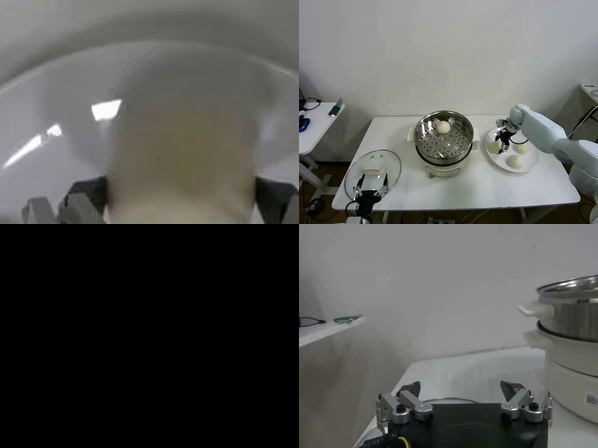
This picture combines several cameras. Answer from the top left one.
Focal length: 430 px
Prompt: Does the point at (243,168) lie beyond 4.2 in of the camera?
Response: yes

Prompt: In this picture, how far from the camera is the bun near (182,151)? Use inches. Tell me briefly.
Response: The camera sees the bun near (182,151) at a depth of 9.2 in.

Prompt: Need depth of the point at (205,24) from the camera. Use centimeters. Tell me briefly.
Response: The point at (205,24) appears at a camera distance of 24.9 cm.

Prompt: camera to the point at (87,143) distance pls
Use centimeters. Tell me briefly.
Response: The camera sees the point at (87,143) at a depth of 23.9 cm.

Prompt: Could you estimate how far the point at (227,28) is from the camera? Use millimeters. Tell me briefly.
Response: The point at (227,28) appears at a camera distance of 250 mm.

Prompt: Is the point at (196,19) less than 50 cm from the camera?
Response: yes

